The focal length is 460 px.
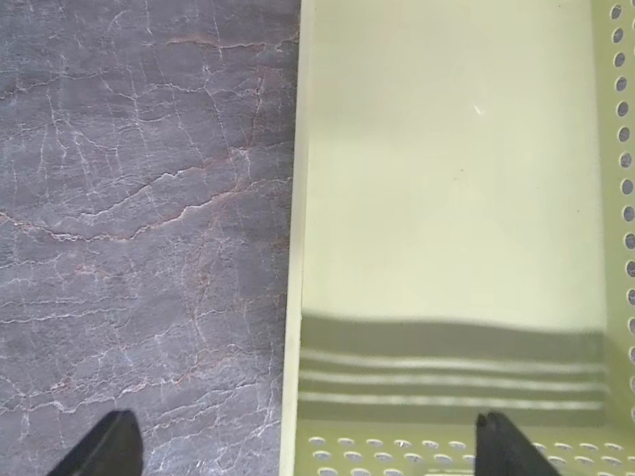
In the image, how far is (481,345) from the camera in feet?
0.918

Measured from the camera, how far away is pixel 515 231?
0.286 m

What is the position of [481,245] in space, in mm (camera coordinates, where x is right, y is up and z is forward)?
(98, -3, 282)

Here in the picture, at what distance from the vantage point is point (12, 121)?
0.250 metres

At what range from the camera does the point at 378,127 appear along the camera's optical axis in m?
0.276

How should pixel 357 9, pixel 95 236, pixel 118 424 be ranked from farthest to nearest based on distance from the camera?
1. pixel 357 9
2. pixel 95 236
3. pixel 118 424

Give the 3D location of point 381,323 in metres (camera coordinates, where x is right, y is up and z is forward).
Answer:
(0.036, -0.044, 0.272)

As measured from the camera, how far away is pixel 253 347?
0.868ft

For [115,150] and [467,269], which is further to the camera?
[467,269]

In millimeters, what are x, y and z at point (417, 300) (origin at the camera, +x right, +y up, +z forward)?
(58, -32, 275)

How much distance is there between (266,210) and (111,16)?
144 millimetres

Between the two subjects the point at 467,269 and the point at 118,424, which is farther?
the point at 467,269

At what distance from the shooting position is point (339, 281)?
10.60 inches

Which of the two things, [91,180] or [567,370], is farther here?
[567,370]

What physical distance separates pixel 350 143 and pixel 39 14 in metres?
0.198

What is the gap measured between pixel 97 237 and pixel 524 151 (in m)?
0.259

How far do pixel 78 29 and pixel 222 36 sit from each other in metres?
0.085

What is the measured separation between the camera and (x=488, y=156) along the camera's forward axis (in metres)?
0.285

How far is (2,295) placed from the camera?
0.247 m

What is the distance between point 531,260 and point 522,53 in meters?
0.124

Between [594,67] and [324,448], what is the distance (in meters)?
0.275

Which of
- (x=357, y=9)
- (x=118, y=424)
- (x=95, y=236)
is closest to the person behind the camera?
(x=118, y=424)

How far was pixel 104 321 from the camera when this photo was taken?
254mm
